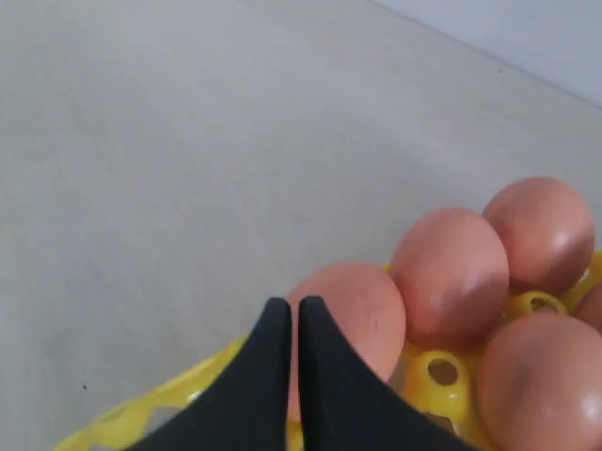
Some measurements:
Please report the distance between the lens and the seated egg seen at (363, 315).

14.7 cm

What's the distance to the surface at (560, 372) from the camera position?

13.1 cm

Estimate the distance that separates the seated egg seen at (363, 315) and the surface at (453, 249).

4.8 cm

